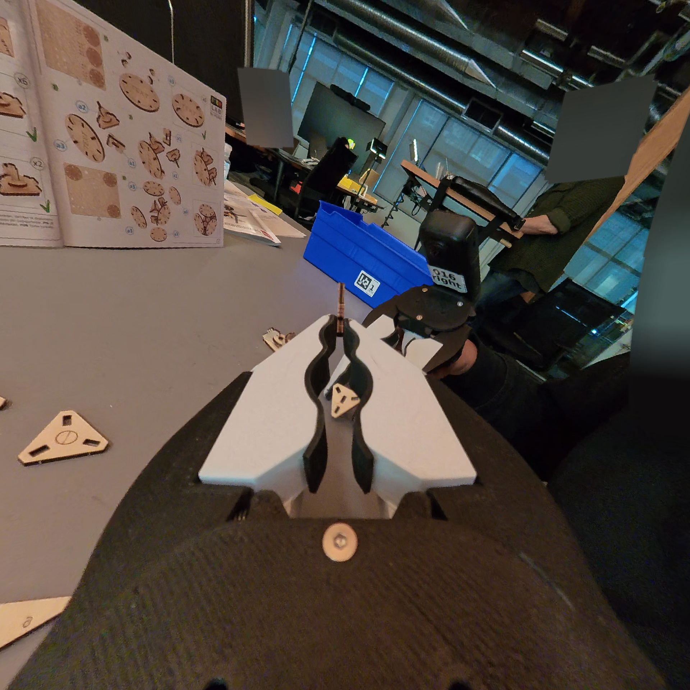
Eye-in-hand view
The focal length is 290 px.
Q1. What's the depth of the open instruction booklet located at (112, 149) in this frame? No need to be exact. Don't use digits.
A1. Two hundred fifty-two millimetres

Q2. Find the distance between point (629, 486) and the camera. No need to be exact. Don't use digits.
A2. Two hundred twenty-six millimetres

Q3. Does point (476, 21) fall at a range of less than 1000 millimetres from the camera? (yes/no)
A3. No

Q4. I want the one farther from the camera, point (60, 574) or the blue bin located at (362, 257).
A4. The blue bin located at (362, 257)

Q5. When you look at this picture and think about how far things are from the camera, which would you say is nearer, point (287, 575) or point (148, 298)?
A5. Point (287, 575)

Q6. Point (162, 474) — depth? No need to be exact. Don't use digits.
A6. Sixty-five millimetres

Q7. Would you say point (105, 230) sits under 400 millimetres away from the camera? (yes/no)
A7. Yes

